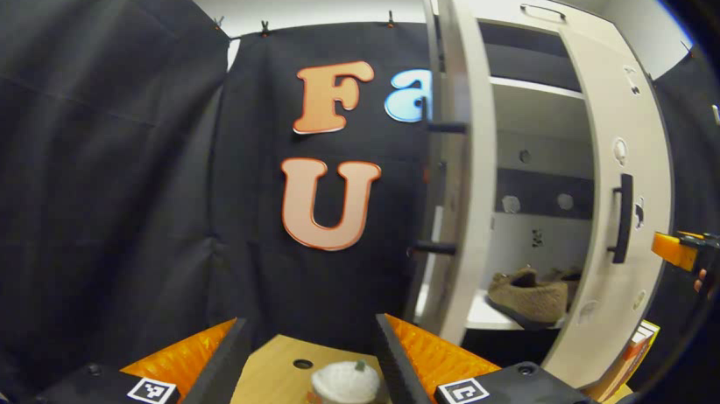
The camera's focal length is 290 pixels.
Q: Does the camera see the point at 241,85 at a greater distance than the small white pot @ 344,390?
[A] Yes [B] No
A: A
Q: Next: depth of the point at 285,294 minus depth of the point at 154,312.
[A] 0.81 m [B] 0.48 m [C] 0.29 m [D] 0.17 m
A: C
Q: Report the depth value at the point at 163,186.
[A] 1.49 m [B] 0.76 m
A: B
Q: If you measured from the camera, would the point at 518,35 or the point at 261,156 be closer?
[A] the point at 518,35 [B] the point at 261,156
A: A
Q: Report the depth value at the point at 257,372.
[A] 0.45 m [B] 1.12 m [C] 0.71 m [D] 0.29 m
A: C
